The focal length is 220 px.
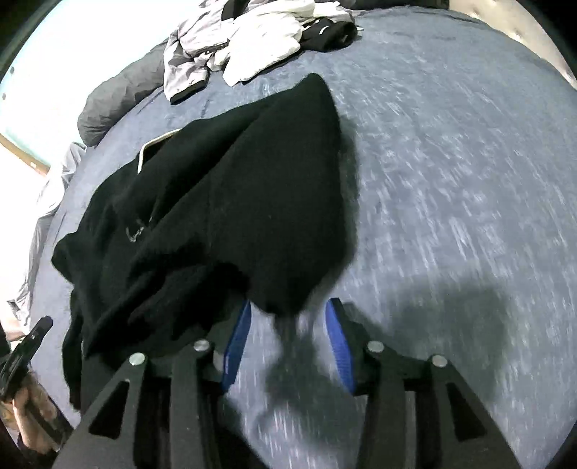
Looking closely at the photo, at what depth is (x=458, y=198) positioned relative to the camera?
12.0cm

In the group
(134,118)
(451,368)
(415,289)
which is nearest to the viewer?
(451,368)

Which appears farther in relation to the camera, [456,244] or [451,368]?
[456,244]

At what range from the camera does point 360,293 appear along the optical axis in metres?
0.12

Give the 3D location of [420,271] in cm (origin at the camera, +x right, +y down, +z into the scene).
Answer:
(7.6, 1.4, 11.2)

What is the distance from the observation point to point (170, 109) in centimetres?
40.8

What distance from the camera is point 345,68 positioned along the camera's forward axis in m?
0.24

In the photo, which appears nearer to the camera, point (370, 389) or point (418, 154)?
point (370, 389)

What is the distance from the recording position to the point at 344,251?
137 mm

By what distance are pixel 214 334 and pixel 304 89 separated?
0.575 ft

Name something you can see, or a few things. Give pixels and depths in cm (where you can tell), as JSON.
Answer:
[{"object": "bed cover", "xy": [451, 180], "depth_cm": 12.7}, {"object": "pants", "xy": [216, 217]}]

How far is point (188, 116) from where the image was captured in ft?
1.11

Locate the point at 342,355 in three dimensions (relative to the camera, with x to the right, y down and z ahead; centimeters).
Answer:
(2.2, 4.4, 8.1)

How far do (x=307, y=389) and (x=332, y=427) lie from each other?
3.0cm

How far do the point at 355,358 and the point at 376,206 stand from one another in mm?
103

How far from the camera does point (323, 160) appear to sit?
0.427 feet

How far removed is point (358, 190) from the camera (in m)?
0.15

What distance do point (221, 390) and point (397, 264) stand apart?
111 mm
